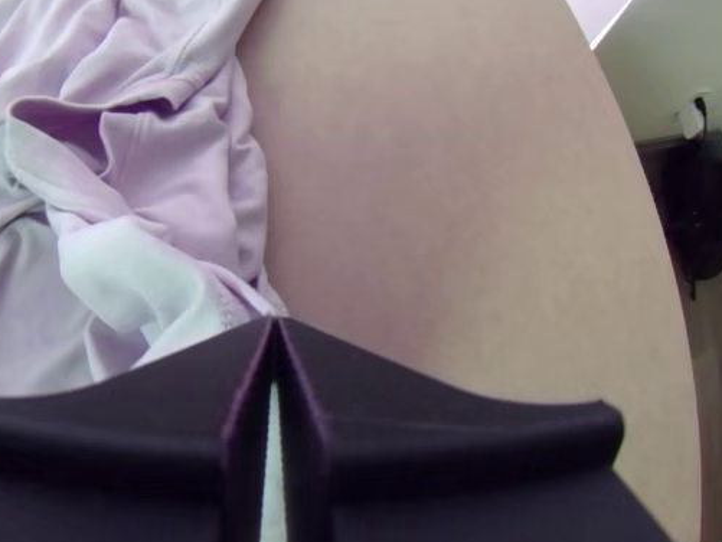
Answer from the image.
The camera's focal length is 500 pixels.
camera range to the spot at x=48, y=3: 28.2 cm
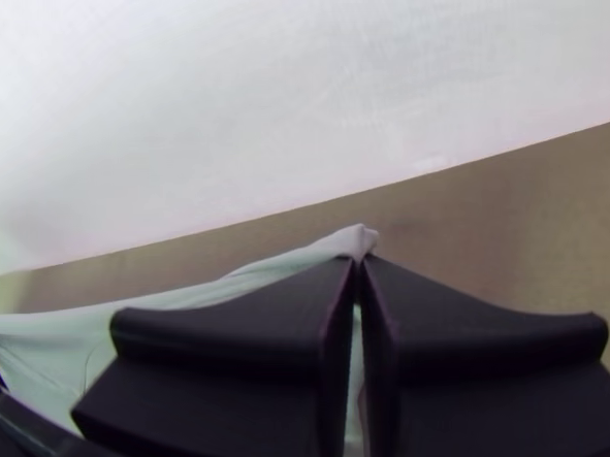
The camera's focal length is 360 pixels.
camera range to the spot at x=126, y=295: 30.8 cm
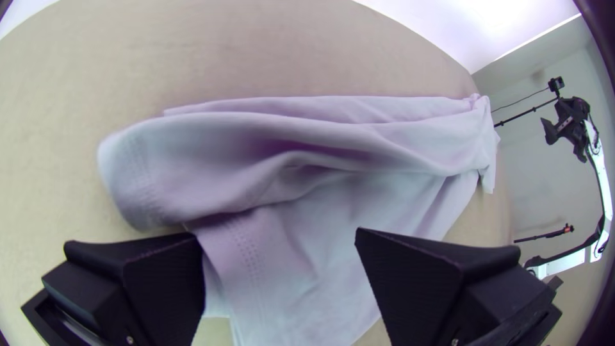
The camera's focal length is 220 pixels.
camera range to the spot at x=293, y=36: 16.1 cm
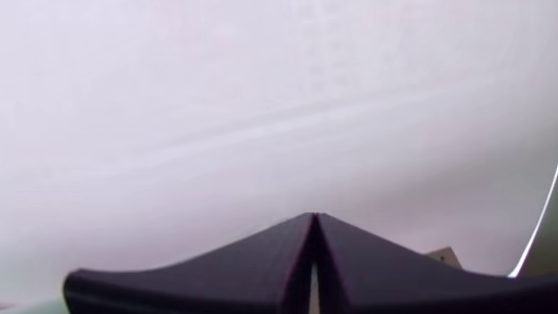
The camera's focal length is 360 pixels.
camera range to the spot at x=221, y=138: 41.5 cm
